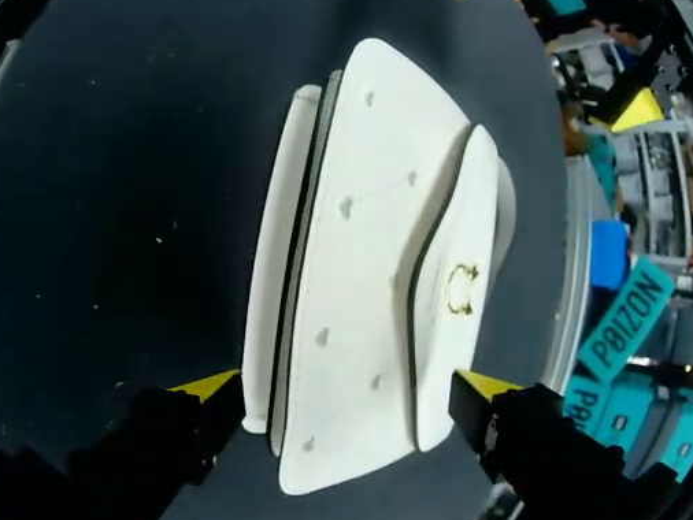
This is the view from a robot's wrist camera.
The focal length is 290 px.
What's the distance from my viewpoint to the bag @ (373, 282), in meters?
0.111
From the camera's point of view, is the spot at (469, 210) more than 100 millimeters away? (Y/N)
Y
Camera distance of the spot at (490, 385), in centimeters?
8.8
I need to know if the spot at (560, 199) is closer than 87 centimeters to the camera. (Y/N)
Y
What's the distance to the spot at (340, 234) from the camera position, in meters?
0.100
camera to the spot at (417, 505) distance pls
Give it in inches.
9.5
